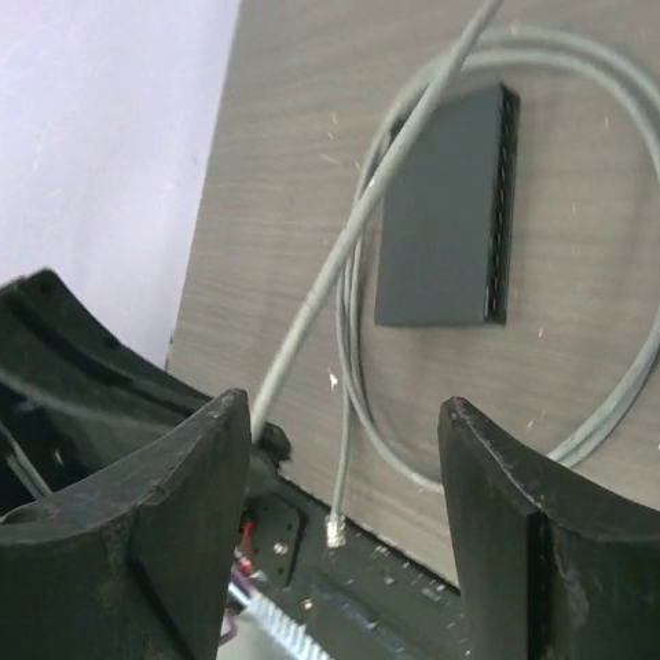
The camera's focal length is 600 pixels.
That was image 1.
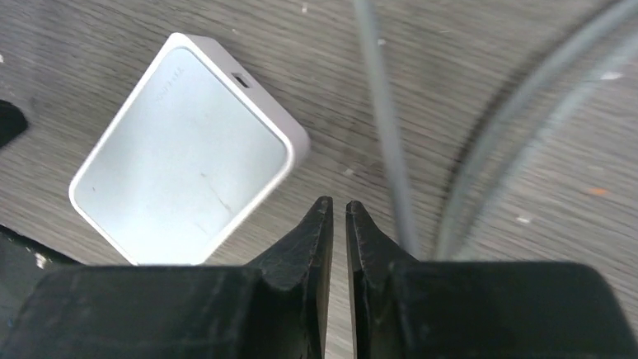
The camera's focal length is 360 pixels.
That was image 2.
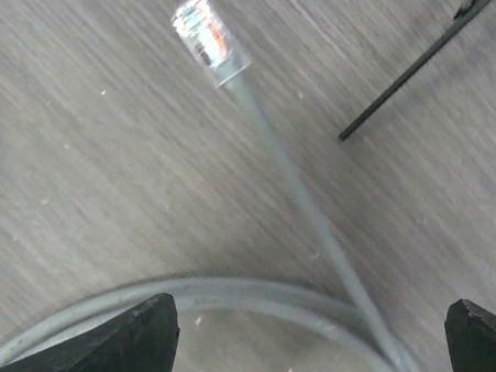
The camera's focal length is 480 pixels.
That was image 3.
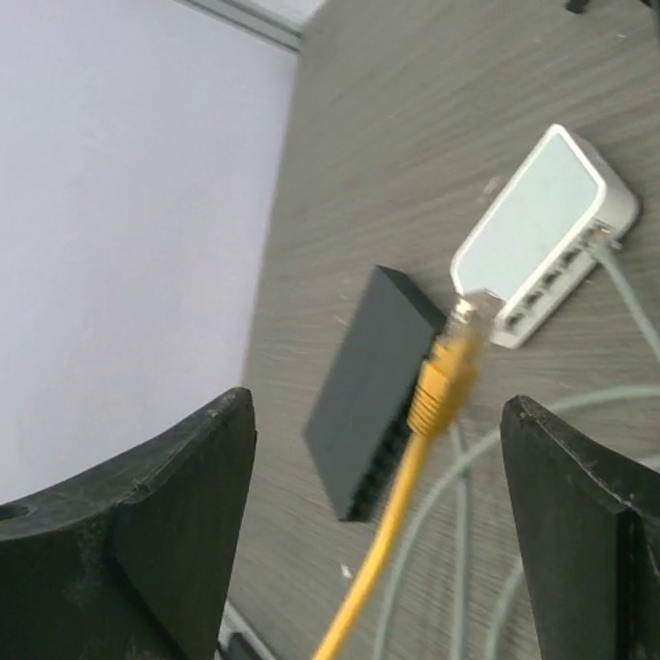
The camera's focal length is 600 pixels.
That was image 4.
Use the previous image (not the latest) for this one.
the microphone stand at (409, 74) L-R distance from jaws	Right 38 mm.
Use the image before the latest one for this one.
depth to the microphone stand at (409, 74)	181 mm.
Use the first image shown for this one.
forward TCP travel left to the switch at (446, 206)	243 mm.
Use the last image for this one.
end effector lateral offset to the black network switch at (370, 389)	Left 9 mm.
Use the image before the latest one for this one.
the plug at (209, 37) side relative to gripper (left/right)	Left.
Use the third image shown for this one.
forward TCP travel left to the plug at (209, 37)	102 mm.
